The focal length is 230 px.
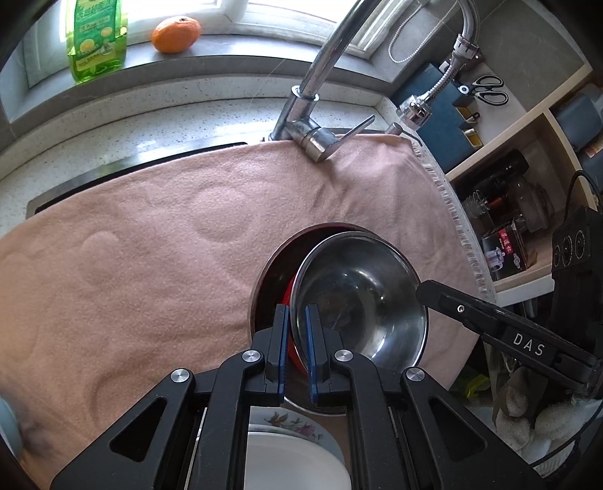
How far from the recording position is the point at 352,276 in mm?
171

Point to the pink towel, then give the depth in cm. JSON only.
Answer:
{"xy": [150, 264], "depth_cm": 17.7}

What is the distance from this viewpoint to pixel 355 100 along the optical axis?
457 mm

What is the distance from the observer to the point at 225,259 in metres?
0.21

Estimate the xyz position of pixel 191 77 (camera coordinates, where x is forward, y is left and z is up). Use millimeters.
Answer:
(256, 164, 269)

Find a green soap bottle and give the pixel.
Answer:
(96,38)

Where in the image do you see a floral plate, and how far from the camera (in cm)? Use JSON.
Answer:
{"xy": [291, 426], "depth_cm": 15.4}

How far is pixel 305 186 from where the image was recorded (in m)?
0.27

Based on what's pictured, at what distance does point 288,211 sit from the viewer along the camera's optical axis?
0.816 ft

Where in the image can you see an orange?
[175,28]

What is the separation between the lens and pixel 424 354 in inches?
10.26

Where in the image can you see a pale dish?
[7,426]

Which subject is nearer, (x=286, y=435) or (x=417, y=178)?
(x=286, y=435)

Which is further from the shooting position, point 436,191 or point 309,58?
point 436,191

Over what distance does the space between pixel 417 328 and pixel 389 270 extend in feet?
0.17

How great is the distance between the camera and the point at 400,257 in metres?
0.17

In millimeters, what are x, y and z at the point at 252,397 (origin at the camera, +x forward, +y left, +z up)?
(66, 15, -50)

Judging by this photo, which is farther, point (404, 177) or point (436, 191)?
point (436, 191)

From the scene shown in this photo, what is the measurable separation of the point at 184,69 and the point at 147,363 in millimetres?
380

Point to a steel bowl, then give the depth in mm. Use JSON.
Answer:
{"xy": [358, 297], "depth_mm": 174}

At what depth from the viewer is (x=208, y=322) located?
18.0 centimetres

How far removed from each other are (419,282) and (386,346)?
56 mm

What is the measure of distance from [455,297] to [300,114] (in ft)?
0.86
